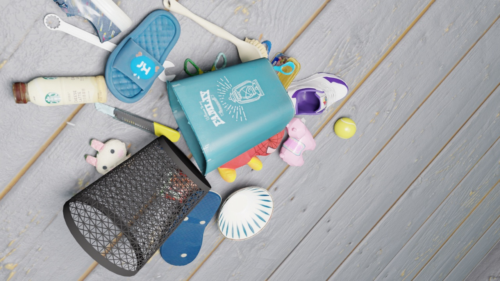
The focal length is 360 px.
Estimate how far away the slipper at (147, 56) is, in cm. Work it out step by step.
Edge pixels: (172, 14), (112, 93)
True size parallel to the image plane ≈ 20.5 cm
Size in pixels = √((172 - 112)² + (93 - 14)²) = 99 px
Distance from the camera = focal length × true size / size in pixels = 360 × 20.5 / 99 = 74.5 cm
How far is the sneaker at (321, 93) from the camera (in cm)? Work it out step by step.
Edge pixels: (292, 103), (346, 83)
True size parallel to the image plane ≈ 15.4 cm
Size in pixels = √((346 - 292)² + (103 - 83)²) = 58 px
Distance from the camera = focal length × true size / size in pixels = 360 × 15.4 / 58 = 95.6 cm
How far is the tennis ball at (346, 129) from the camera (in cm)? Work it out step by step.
Edge pixels: (333, 128), (356, 128)
True size parallel to the image plane ≈ 7.0 cm
Size in pixels = 356 - 333 = 23 px
Distance from the camera = focal length × true size / size in pixels = 360 × 7.0 / 23 = 109.6 cm
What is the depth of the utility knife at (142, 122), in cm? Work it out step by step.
Edge pixels: (94, 105), (179, 137)
True size parallel to the image plane ≈ 20.7 cm
Size in pixels = √((179 - 94)² + (137 - 105)²) = 91 px
Distance from the camera = focal length × true size / size in pixels = 360 × 20.7 / 91 = 81.9 cm
